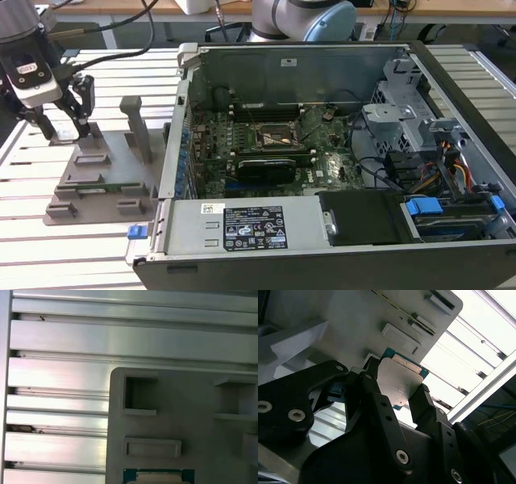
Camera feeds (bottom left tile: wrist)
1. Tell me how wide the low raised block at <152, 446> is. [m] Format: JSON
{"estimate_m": 0.018}
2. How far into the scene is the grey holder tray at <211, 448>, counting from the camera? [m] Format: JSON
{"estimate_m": 0.251}
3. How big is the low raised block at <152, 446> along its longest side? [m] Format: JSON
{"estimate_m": 0.056}
